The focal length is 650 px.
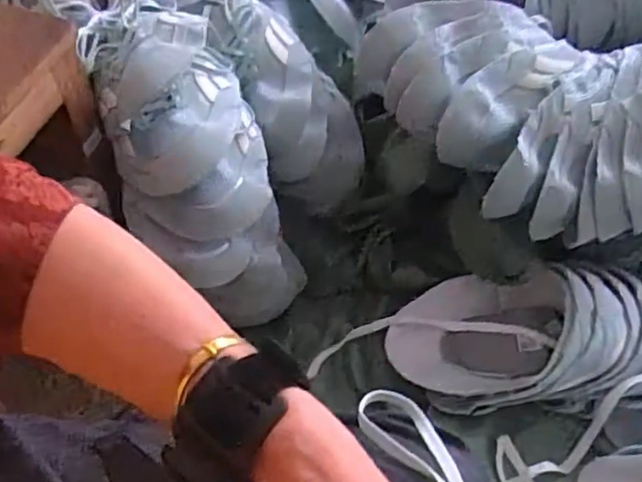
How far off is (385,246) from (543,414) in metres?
0.289

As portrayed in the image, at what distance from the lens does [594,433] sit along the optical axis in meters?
0.788

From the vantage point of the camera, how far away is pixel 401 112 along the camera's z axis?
68.6 cm

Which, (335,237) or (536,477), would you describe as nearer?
(536,477)

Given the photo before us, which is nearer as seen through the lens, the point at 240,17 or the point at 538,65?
the point at 538,65

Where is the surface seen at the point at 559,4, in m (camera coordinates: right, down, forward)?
(0.277, -0.275, 0.758)

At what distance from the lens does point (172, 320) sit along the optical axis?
10.34 inches

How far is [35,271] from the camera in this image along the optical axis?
27.4cm

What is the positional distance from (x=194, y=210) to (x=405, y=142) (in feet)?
1.101

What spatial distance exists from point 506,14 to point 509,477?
52.7 centimetres

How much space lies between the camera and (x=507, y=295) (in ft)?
2.596

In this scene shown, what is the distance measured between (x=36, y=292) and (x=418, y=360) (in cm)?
60.2

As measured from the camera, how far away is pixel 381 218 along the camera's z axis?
89.3cm

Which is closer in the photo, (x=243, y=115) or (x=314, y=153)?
(x=243, y=115)

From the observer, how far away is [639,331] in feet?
2.485

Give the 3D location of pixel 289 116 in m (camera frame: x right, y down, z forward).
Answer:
(-0.038, -0.146, 0.761)

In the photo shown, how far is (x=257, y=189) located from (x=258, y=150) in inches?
3.03

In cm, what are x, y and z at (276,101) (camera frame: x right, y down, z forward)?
(-5.3, -16.3, 75.9)

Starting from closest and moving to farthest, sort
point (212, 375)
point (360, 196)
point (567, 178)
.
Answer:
point (212, 375), point (567, 178), point (360, 196)

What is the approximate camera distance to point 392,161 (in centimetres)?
87.9

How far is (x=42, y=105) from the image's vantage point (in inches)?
24.37

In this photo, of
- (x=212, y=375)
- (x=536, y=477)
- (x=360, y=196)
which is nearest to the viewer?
(x=212, y=375)

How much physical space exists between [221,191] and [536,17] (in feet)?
1.349
